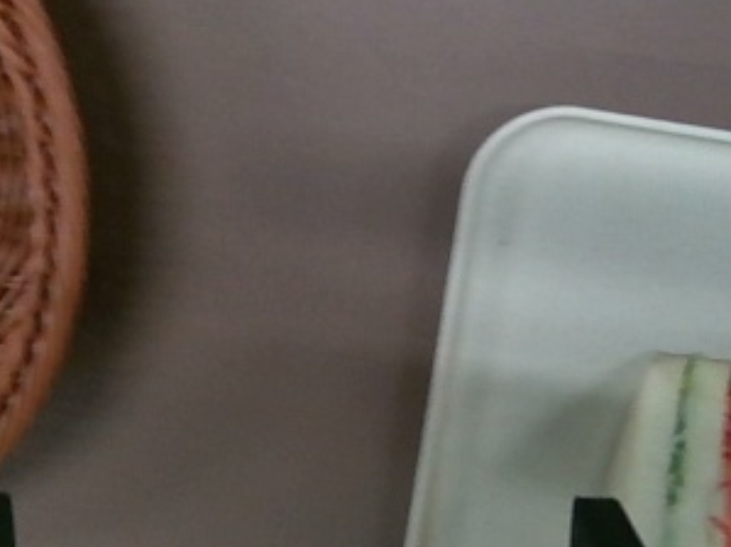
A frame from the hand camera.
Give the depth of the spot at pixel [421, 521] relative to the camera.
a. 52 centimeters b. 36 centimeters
b. 36 centimeters
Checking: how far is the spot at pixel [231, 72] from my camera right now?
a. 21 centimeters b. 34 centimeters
b. 34 centimeters
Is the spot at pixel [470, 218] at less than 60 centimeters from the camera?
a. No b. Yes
b. Yes
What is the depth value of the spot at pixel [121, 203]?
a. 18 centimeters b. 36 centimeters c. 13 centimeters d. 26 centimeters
b. 36 centimeters
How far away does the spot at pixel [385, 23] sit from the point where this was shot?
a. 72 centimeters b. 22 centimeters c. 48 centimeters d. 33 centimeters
d. 33 centimeters
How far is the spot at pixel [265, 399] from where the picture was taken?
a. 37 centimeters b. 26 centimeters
a. 37 centimeters
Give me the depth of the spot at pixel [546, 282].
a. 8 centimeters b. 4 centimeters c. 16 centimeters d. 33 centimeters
d. 33 centimeters
